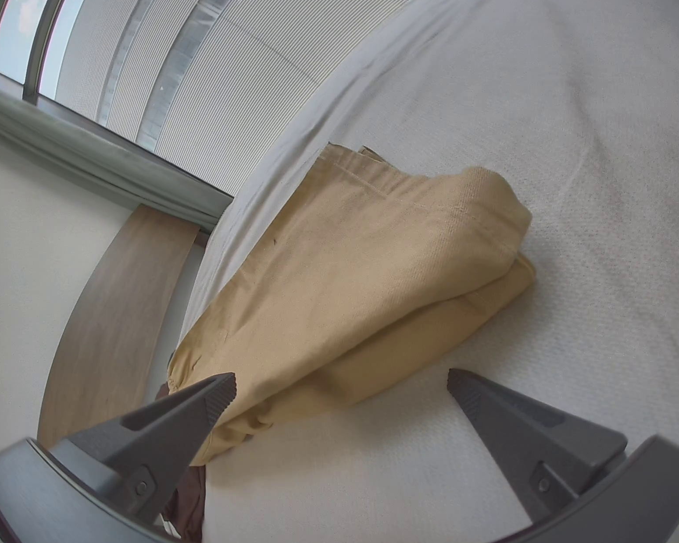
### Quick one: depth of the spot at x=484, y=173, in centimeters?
7.2 centimeters.

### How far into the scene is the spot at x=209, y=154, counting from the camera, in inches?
42.9 inches.

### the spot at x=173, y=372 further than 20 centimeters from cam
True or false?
True.

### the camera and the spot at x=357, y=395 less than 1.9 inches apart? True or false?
False.

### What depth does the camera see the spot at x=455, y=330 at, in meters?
0.085 meters.

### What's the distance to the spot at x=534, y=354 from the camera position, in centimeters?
6.4 centimeters.

